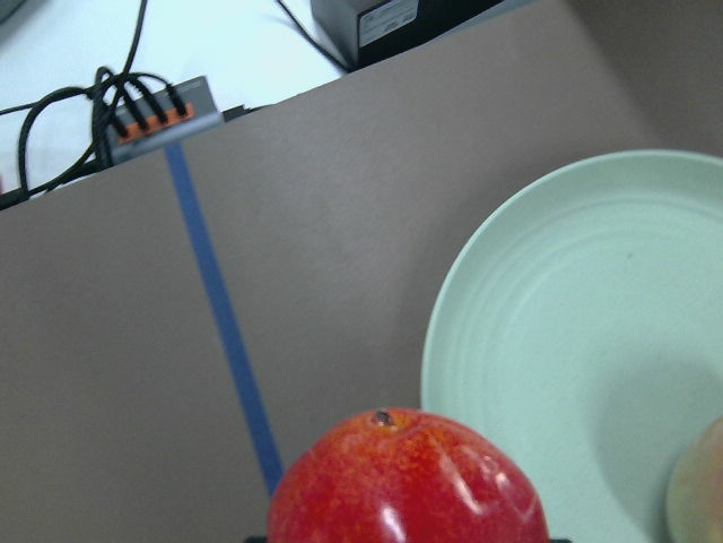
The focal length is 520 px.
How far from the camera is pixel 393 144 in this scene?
0.299 m

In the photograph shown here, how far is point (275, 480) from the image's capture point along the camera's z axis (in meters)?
0.246

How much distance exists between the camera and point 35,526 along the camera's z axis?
0.791 feet

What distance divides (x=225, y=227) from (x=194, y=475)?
12.7 cm

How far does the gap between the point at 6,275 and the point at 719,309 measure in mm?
371

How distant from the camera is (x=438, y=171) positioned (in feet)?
0.961

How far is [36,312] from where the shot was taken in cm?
27.3

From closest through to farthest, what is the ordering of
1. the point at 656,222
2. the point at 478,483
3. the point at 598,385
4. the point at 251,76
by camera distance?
the point at 478,483 < the point at 598,385 < the point at 656,222 < the point at 251,76

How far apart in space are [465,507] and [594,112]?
24.7cm

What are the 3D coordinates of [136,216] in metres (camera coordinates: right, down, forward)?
(-0.125, -0.029, 0.289)

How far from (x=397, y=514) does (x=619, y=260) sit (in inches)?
7.51

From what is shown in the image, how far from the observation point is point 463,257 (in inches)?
9.54

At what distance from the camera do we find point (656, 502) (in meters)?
0.233

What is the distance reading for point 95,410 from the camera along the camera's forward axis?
0.257 m

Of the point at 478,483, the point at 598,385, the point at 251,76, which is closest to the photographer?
the point at 478,483

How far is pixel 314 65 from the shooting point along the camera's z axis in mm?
433

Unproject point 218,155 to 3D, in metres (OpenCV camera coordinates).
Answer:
(-0.082, -0.065, 0.300)

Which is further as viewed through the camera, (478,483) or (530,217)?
(530,217)

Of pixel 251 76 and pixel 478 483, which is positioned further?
pixel 251 76

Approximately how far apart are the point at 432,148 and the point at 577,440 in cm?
16.9

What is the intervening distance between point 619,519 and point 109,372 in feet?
0.824

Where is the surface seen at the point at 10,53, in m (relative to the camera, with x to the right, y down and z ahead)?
(-0.298, -0.183, 0.440)

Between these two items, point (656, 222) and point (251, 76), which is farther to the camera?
point (251, 76)
